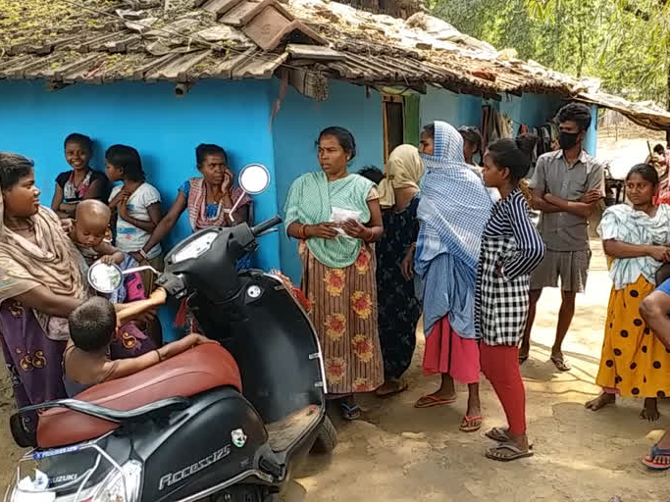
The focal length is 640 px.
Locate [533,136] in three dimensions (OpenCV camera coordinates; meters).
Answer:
(1.79, -1.03, 5.72)

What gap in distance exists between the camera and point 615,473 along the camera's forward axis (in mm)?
3310

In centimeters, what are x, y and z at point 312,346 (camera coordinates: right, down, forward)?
(-11, 49, 324)

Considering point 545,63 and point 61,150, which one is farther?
point 545,63

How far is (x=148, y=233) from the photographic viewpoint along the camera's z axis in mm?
4437

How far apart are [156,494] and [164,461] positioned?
109 mm

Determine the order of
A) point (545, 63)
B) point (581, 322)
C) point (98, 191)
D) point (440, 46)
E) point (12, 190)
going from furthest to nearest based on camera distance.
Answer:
point (545, 63) > point (440, 46) > point (581, 322) > point (98, 191) > point (12, 190)

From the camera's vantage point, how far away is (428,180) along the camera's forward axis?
3913 mm

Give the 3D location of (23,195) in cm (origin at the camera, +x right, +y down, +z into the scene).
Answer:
(-136, -24, 279)

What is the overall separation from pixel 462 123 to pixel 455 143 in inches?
225

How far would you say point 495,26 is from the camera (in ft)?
58.1

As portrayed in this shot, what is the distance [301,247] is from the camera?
12.8ft

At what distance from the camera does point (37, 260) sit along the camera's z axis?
283cm

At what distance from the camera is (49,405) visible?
2.11 metres

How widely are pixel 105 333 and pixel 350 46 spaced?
125 inches

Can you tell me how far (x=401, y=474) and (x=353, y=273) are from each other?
46.3 inches

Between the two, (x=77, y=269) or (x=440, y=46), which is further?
(x=440, y=46)

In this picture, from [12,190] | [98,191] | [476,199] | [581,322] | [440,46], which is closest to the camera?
[12,190]

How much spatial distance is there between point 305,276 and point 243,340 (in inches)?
32.2

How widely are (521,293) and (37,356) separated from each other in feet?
7.93

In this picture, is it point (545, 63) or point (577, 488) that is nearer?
point (577, 488)

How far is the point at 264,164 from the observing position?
4.22 metres

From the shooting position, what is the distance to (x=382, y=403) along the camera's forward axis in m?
4.34
